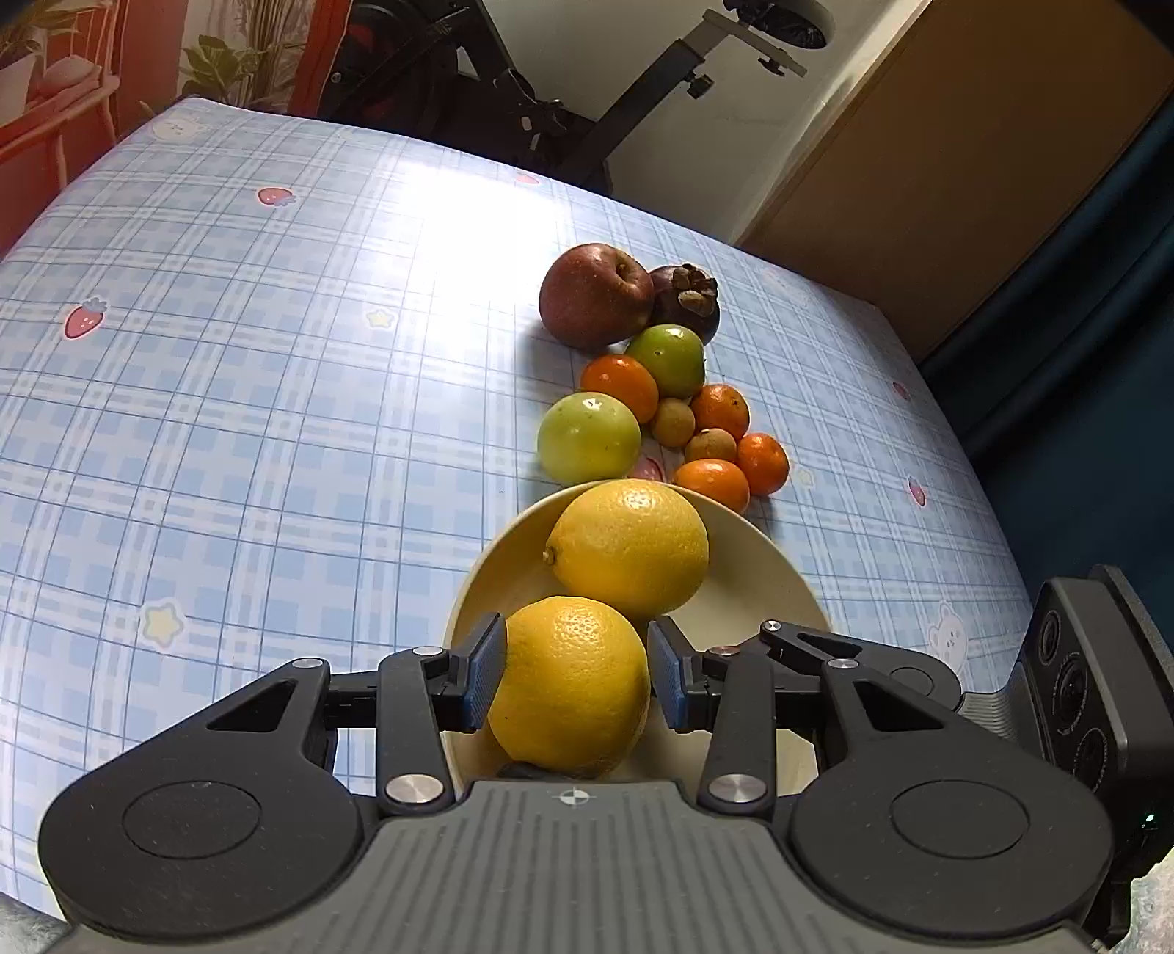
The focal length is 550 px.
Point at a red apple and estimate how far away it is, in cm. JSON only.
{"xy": [596, 293], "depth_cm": 27.8}
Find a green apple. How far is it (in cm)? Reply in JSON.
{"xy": [588, 439], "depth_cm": 23.6}
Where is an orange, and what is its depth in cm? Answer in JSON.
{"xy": [617, 376], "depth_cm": 27.9}
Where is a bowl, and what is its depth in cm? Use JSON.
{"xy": [752, 584], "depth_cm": 26.6}
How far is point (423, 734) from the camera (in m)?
0.073
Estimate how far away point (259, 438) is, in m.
0.207
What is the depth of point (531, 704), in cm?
14.5
